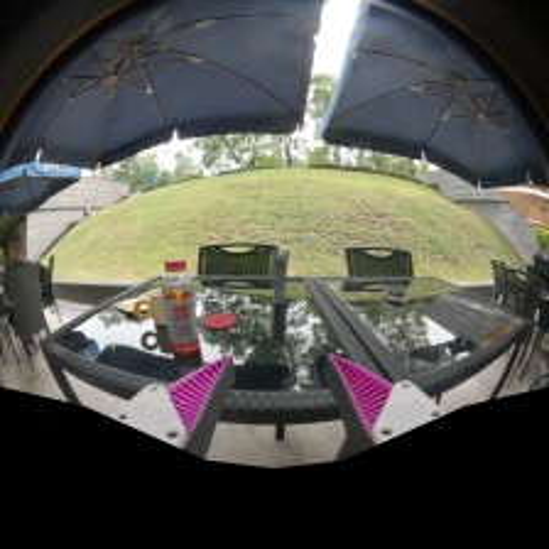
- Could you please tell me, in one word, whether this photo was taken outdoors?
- Yes
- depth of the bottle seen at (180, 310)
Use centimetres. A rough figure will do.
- 35 centimeters
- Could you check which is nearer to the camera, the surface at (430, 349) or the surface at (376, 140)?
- the surface at (430, 349)
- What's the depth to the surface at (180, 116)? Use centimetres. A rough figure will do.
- 150 centimeters
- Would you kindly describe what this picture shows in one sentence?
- A gripper with two magenta-ridged fingers faces a glass-topped patio table holding a red and white bottle and a few other small items, with dark chairs, large umbrellas overhead and a grassy slope behind.
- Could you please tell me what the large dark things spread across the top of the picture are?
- They are large patio umbrellas.
